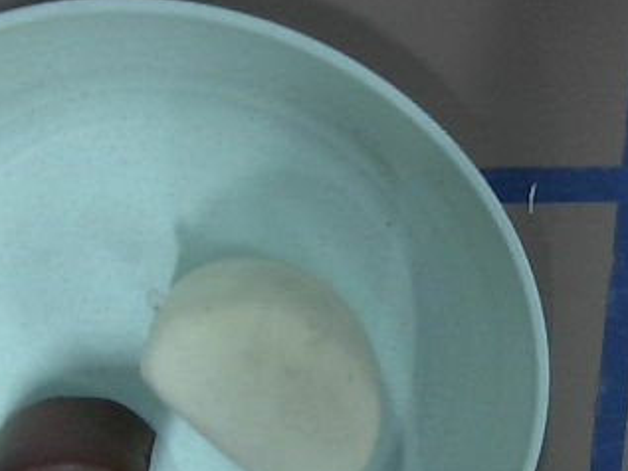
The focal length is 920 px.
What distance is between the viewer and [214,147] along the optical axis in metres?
0.234

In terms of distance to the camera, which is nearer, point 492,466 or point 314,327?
point 314,327

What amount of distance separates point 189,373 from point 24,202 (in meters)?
0.066

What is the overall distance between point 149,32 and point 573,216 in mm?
117

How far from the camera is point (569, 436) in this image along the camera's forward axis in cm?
26.3

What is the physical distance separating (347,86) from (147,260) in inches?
2.90

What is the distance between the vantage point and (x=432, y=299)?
245 millimetres

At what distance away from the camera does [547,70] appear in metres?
0.230

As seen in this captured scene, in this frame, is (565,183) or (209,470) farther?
(209,470)

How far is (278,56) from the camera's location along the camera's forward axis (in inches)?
8.28

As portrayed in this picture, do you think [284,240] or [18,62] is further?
[284,240]

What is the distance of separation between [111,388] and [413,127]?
0.113m

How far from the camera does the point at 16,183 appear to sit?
0.238 meters

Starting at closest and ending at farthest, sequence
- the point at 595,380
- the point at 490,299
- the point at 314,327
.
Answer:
the point at 314,327, the point at 490,299, the point at 595,380

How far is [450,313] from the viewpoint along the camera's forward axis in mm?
244

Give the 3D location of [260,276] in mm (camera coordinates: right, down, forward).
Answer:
(-13, 10, 226)

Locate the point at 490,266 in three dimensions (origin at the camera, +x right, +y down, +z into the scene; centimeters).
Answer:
(4.4, 0.8, 22.8)

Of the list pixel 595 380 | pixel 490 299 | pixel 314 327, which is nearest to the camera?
pixel 314 327

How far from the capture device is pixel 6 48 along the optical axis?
0.694 ft

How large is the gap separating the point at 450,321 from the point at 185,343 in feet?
0.244

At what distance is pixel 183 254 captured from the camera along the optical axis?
0.245 meters

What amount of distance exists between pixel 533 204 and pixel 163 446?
0.124 meters

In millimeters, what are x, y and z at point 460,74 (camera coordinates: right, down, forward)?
(37, -41, 231)
